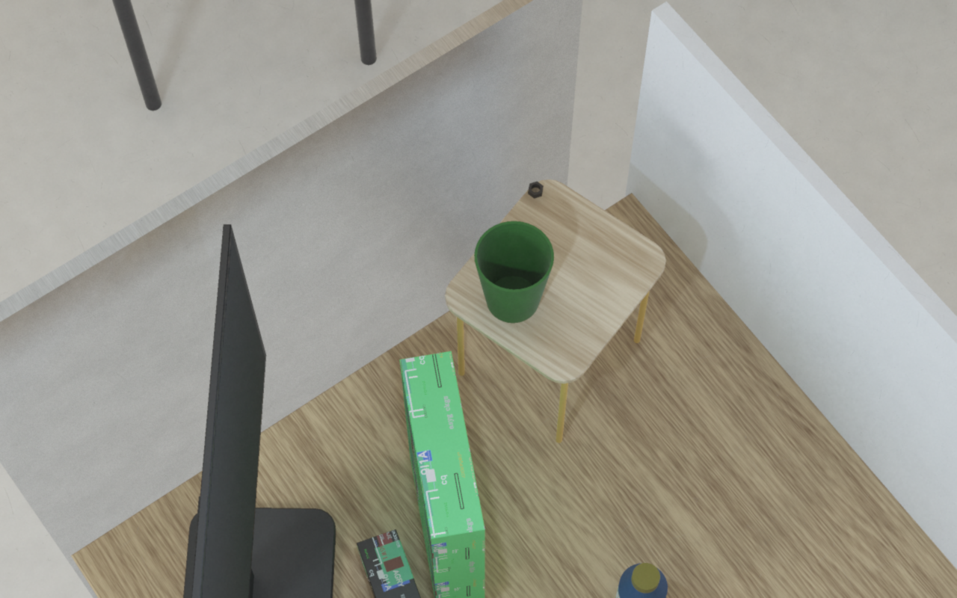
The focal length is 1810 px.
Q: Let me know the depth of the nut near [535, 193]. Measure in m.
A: Looks like 2.04 m.
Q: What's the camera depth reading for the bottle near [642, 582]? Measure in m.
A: It's roughly 1.94 m from the lens.
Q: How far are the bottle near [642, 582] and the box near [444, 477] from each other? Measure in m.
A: They're about 0.27 m apart.
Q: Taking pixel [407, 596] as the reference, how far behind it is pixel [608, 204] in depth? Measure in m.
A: 1.01 m more distance.
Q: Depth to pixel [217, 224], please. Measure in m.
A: It's about 2.02 m away.
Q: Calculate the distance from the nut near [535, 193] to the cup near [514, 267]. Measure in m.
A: My estimate is 0.10 m.
